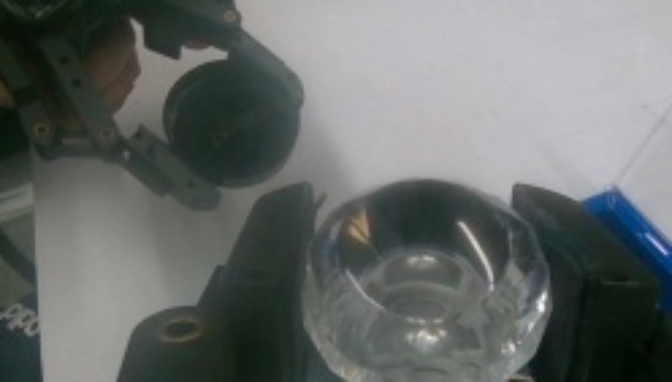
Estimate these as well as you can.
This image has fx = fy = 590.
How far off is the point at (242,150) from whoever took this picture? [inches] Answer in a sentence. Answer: Looking through the camera, the point at (242,150) is about 9.5 in away.
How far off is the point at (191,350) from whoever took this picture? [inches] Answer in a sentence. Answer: Looking through the camera, the point at (191,350) is about 2.6 in away.
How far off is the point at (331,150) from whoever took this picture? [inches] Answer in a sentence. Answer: Looking through the camera, the point at (331,150) is about 13.3 in away.
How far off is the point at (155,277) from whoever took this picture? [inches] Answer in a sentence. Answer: Looking through the camera, the point at (155,277) is about 11.2 in away.
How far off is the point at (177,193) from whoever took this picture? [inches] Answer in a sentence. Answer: Looking through the camera, the point at (177,193) is about 9.1 in away.
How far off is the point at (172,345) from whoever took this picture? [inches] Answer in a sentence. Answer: Looking through the camera, the point at (172,345) is about 2.7 in away.
